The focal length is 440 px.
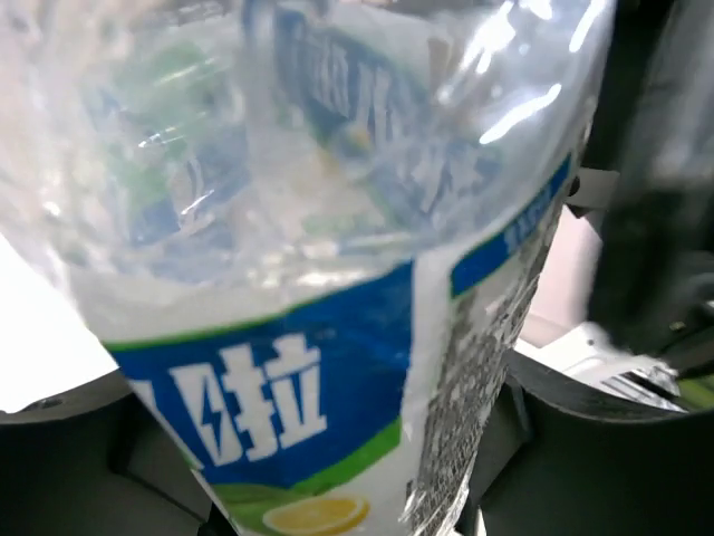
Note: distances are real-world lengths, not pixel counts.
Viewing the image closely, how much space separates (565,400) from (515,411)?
11 mm

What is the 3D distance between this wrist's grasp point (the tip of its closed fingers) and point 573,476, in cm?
9.6

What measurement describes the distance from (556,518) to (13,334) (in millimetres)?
618

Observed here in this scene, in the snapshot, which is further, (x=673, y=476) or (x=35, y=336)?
(x=35, y=336)

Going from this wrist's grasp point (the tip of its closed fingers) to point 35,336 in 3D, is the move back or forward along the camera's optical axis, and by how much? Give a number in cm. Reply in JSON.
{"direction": "forward", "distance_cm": 36.4}

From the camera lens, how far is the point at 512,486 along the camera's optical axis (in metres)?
0.086

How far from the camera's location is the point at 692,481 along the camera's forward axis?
44 mm

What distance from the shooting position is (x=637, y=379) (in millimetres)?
925

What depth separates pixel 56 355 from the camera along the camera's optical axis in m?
0.510

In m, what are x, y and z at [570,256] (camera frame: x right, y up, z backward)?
(0.357, 0.031, -0.738)

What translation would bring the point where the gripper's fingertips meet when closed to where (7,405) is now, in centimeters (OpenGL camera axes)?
(-37.1, -12.4, -31.1)

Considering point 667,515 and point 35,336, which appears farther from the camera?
point 35,336

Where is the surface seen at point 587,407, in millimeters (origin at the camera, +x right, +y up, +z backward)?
(37, -22, -70)

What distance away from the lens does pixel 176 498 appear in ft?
0.319

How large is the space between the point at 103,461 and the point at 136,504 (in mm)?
16

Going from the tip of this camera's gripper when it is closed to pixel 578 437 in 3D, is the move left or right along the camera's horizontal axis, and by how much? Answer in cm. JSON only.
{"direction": "right", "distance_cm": 3.6}

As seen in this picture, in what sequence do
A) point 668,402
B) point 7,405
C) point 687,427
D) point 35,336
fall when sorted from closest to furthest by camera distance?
point 687,427 → point 7,405 → point 35,336 → point 668,402

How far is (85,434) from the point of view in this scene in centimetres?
6.6

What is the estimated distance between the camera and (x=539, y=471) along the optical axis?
0.072 metres

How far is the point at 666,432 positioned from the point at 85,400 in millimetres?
88

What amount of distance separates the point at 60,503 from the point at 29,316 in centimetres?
58.5

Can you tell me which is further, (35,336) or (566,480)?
(35,336)

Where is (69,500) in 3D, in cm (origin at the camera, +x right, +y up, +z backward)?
(-4.4, -3.4, -6.5)

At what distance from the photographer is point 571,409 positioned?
6.8cm

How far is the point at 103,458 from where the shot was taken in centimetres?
7.0

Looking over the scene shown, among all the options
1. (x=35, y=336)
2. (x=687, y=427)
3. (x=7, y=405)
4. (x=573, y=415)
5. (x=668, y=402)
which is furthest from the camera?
(x=668, y=402)
